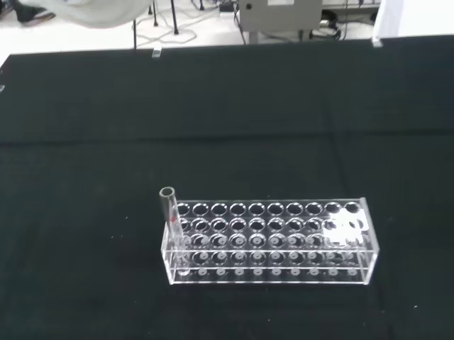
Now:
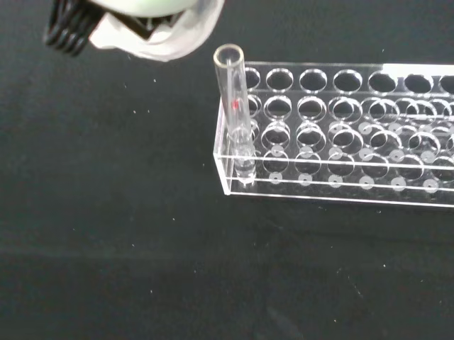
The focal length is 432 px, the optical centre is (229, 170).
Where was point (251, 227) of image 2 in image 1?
[188, 303]
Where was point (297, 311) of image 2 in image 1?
out of view
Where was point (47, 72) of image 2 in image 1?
[55, 217]
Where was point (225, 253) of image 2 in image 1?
[171, 321]
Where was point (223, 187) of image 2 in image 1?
[169, 278]
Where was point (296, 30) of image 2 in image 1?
[218, 185]
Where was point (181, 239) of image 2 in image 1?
[142, 315]
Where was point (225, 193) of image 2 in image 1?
[170, 282]
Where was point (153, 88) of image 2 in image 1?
[126, 223]
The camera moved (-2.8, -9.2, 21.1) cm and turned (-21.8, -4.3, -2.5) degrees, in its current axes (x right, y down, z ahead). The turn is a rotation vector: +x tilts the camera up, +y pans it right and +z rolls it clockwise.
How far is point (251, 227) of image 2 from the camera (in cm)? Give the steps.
Match in image 1: (188, 303)
Lens distortion: small
Corrected for the turn = (188, 303) rotated by (21.8, 4.3, 2.5) degrees = (220, 133)
Disparity in y = 133 - 227 = -94 px
Pixels from centre = 133 - 170 = -37 px
Depth = (focal length * move down - pixels from centre * move ahead) / disparity = (432 * (-9.2) - (-37) * 21.1) / (-94) = (-3974.4 - (-780.7)) / (-94) = -3193.7 / (-94) = 34.0 cm
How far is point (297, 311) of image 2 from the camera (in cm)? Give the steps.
Match in image 1: out of view, so can't triangulate
Depth: about 31.2 cm
